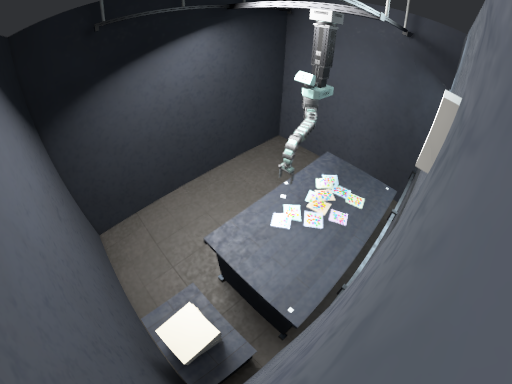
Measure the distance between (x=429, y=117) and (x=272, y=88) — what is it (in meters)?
2.536

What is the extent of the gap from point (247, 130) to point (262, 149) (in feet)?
1.654

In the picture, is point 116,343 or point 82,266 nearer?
point 116,343

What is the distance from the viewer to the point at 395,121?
101.50 inches

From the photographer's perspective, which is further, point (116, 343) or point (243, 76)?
point (243, 76)

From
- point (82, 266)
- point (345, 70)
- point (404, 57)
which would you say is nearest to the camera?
point (82, 266)

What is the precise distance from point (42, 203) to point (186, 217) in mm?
1935

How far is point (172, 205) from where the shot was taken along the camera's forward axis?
302.4 cm

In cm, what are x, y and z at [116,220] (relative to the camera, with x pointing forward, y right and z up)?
(269.4, -193.9, -39.6)

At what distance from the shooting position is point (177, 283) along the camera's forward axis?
2199mm

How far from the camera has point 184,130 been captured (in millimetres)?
2828

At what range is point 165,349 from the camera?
1.109m

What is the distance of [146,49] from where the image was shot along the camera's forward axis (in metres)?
1.857

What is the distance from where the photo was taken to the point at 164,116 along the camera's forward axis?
8.193 feet

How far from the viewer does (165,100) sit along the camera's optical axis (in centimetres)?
238.7

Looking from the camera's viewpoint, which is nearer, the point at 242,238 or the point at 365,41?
the point at 242,238

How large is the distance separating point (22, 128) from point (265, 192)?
300.3cm

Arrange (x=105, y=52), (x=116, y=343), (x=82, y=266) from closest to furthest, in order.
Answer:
(x=116, y=343), (x=82, y=266), (x=105, y=52)

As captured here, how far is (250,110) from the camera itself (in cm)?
351.0

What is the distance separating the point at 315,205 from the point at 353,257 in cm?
59.0

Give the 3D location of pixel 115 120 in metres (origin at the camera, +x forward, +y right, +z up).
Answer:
(2.055, -1.547, 0.787)

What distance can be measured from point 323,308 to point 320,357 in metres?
2.337

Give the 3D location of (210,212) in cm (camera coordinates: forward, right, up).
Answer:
(295.0, -60.7, -27.4)
